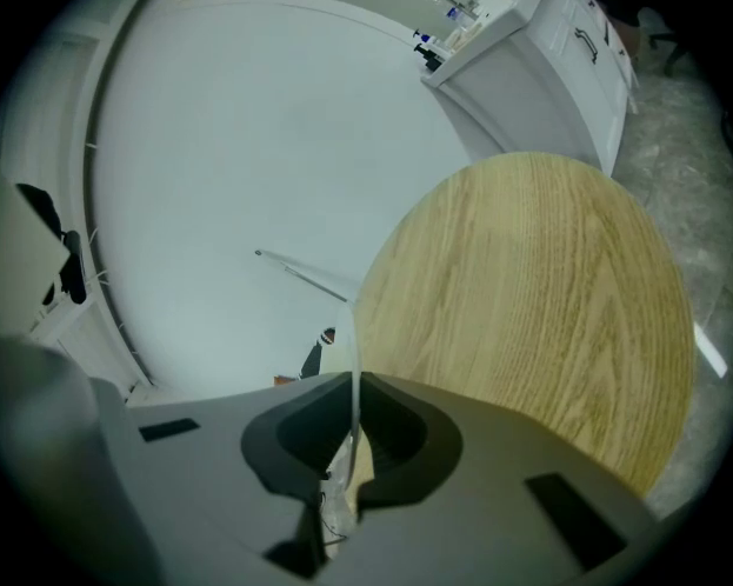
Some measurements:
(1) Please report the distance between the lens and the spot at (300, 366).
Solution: 131.0 centimeters.
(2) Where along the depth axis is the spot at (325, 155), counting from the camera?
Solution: 58.6 centimeters.
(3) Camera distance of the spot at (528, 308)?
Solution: 11.2 centimeters.
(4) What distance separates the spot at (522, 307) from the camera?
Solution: 11.7 centimeters.
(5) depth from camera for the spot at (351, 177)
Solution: 64.4 centimeters.
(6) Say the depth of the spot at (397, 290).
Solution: 33.0 centimeters.
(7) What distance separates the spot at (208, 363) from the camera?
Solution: 125.8 centimeters.
